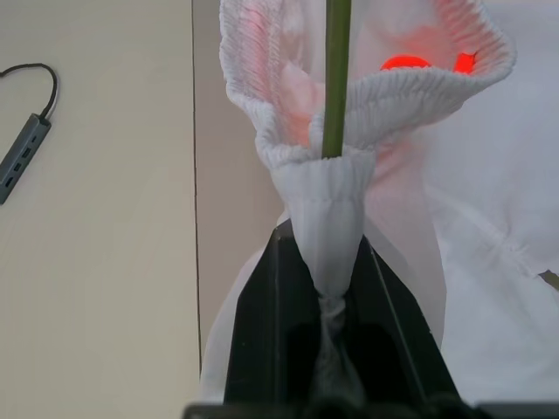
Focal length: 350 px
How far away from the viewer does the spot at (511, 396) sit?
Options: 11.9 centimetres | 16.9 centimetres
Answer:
16.9 centimetres
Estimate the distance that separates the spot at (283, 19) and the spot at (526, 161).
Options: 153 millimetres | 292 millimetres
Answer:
153 millimetres
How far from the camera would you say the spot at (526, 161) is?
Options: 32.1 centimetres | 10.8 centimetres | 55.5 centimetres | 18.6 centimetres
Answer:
18.6 centimetres
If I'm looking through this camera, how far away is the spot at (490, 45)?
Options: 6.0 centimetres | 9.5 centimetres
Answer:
9.5 centimetres
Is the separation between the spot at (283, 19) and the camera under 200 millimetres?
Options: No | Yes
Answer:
Yes
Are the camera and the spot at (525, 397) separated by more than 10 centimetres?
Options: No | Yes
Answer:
Yes
